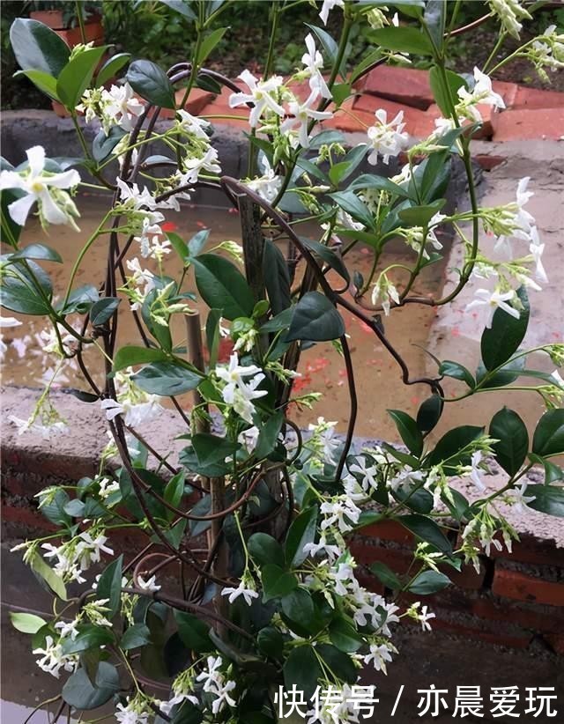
[INFO] the green leaf at (504,334) depth: 570 millimetres
[INFO] Euclidean the green leaf at (504,334)–the surface at (521,595): 314 millimetres
[INFO] estimated 3D distance, the white jasmine flower at (315,68) to the white flower cluster at (77,554): 298 millimetres
[INFO] the white flower cluster at (77,554) depth value: 621 millimetres
[INFO] 3D distance between the surface at (263,110) and the surface at (113,140): 105 millimetres
